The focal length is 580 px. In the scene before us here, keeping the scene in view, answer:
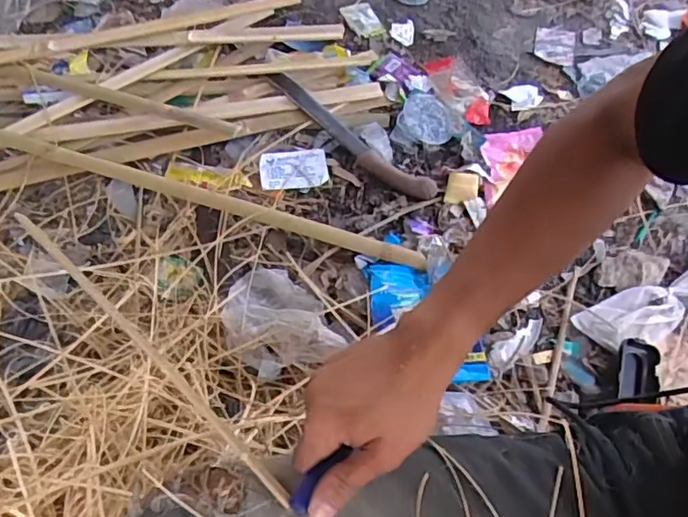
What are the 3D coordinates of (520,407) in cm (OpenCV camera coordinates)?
(22.7, 19.1, 74.5)

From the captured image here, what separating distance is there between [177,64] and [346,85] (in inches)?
12.20

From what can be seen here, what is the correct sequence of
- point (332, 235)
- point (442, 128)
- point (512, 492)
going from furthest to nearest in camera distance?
point (442, 128)
point (332, 235)
point (512, 492)

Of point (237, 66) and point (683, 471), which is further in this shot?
point (237, 66)

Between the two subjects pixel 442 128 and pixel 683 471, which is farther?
pixel 442 128

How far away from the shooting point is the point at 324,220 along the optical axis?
883 millimetres

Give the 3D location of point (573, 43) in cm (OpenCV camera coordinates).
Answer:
(42.5, -39.9, 107.3)

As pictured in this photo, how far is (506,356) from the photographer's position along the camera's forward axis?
2.531 feet

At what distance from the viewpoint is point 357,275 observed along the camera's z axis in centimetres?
82.7

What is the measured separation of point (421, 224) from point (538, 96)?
0.342 metres

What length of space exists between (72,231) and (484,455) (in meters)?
0.693

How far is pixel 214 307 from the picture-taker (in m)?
0.773

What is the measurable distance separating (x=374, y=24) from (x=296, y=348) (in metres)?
0.664

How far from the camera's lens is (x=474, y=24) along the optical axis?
43.18 inches

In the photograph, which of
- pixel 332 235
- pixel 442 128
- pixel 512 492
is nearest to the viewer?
pixel 512 492

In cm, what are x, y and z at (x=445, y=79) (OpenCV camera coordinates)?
(17.8, -31.4, 101.2)

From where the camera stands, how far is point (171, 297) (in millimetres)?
806

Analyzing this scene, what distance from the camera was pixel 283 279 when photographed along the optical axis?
81.2cm

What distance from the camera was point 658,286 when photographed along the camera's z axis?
81.3 cm

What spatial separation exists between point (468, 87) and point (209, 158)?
1.514 feet

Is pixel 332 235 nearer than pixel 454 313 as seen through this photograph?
No

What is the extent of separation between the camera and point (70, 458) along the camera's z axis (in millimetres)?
587

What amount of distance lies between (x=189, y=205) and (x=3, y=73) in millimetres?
453
